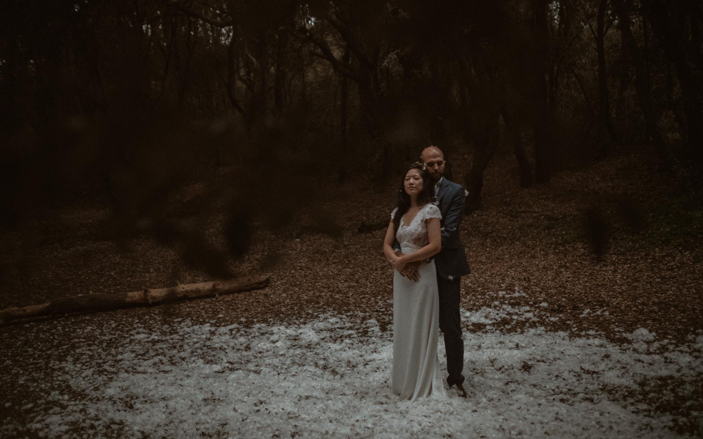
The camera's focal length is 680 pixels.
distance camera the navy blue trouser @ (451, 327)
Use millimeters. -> Estimated at 4852 millimeters.
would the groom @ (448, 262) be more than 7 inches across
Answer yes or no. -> yes
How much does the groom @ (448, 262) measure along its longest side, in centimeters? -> Probably 178.7 centimeters.
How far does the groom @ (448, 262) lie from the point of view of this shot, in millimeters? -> 4783 millimeters, roughly.
